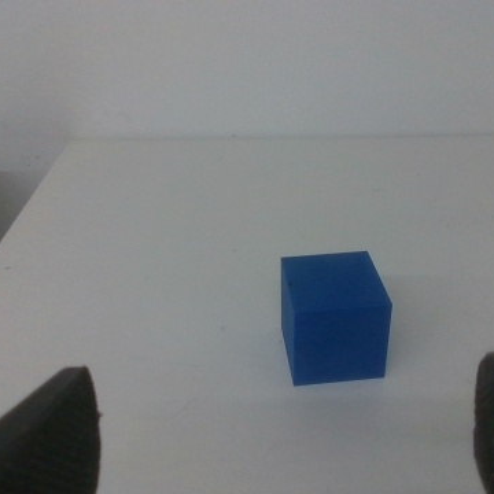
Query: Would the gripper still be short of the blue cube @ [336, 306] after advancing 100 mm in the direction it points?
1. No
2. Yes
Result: 2
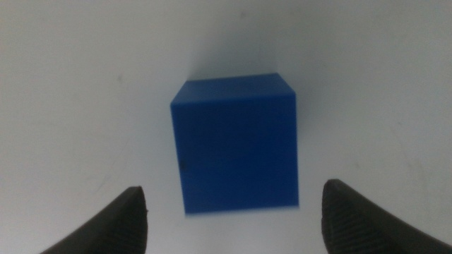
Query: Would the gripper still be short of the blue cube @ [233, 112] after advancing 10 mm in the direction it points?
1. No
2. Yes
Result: 2
